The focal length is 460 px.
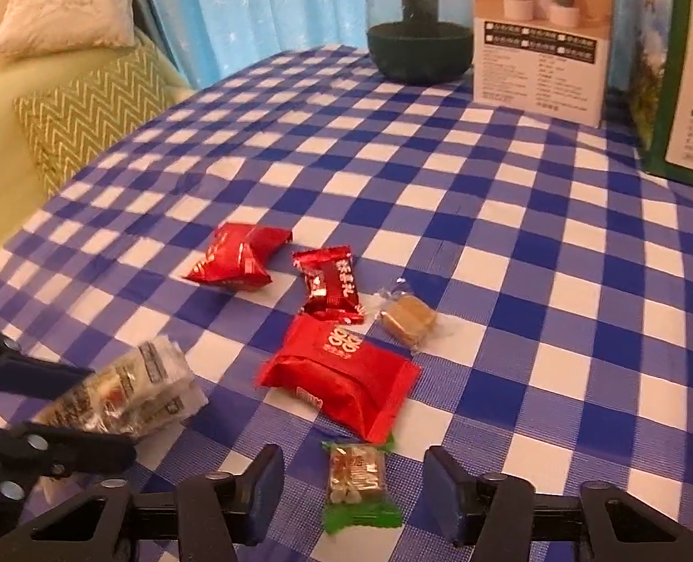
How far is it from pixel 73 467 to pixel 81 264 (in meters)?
0.218

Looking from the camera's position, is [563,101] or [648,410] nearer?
[648,410]

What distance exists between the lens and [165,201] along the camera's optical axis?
35.5cm

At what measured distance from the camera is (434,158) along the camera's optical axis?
351mm

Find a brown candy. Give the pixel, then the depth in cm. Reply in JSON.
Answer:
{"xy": [407, 318], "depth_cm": 22.3}

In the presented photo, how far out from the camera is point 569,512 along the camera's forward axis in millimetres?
74

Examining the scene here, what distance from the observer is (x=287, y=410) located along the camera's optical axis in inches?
7.99

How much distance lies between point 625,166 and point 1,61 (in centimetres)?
137.1

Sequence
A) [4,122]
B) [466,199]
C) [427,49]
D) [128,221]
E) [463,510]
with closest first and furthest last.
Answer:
[463,510] < [466,199] < [128,221] < [427,49] < [4,122]

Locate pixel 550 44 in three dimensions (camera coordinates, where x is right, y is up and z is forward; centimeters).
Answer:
(18.4, 22.5, 36.6)

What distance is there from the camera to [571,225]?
27.6cm

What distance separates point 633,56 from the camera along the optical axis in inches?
14.22

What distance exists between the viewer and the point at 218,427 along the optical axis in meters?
0.200

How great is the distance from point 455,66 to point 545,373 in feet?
1.301

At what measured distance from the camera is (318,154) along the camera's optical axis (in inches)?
14.75

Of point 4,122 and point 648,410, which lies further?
point 4,122

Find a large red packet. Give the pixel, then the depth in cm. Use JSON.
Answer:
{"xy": [341, 377], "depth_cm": 19.0}

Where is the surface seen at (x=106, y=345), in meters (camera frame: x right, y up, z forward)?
(-0.140, -0.034, 0.247)

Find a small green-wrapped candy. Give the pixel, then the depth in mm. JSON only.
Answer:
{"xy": [357, 484], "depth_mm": 160}

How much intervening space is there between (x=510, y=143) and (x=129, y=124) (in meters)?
0.995

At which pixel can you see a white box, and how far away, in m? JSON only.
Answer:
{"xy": [542, 30], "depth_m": 0.362}

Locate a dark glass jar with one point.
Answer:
(420, 30)
